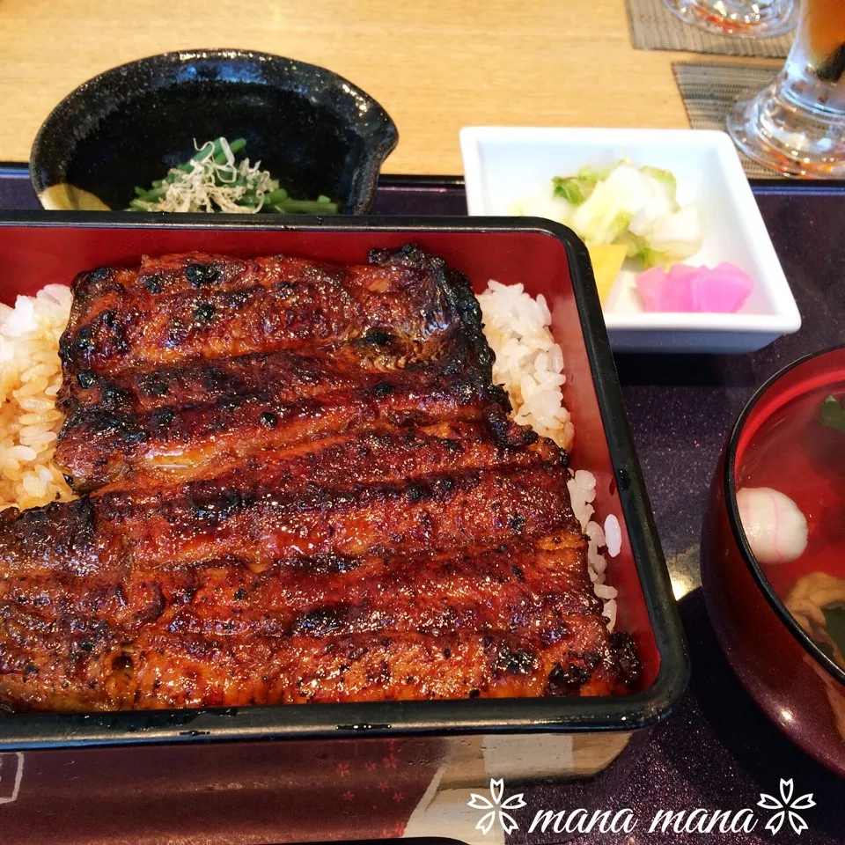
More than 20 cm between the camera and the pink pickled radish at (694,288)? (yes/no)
yes
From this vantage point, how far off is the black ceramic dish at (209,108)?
around 36.8 cm
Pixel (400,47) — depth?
around 44.6 cm
